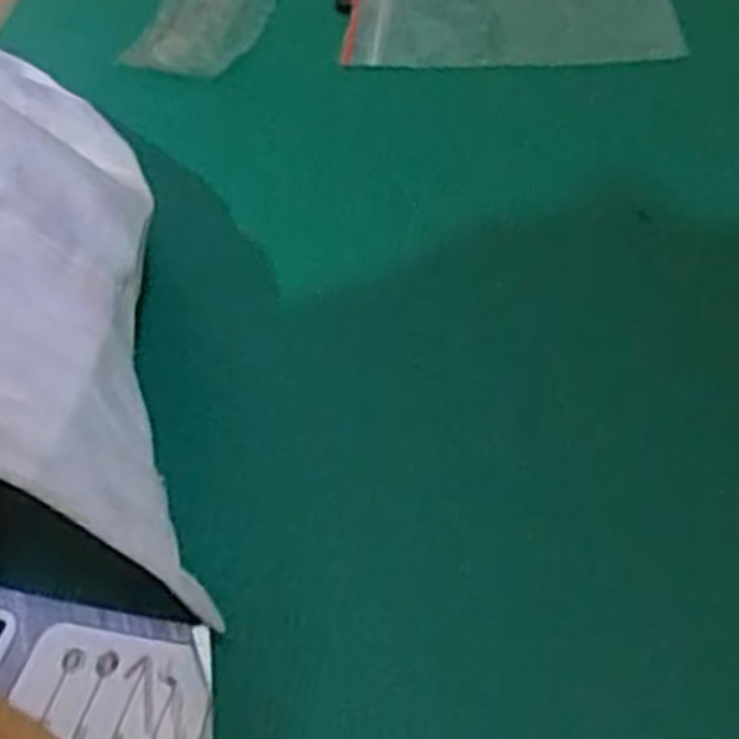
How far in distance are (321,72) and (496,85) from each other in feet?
0.20

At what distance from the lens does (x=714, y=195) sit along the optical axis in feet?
0.94

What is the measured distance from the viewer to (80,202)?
0.22 metres

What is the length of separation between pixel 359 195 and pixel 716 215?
107mm

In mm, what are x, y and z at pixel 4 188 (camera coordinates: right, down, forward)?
(-71, -36, 202)

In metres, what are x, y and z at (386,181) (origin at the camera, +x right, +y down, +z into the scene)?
(0.006, -0.060, 0.312)

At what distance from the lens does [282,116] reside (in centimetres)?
32.6

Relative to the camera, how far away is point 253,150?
31.6 cm

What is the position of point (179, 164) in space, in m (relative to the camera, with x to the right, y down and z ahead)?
(-0.058, -0.063, 0.310)

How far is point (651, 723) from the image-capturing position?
31.1 centimetres

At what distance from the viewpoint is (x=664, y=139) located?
1.012 feet

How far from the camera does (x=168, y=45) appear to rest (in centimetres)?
34.8

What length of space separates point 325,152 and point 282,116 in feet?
0.07

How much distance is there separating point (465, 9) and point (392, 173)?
82 mm

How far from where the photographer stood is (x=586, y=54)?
1.101 feet

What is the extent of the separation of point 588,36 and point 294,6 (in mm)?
107

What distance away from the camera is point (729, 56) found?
1.090 feet

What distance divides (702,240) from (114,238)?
16.5 centimetres
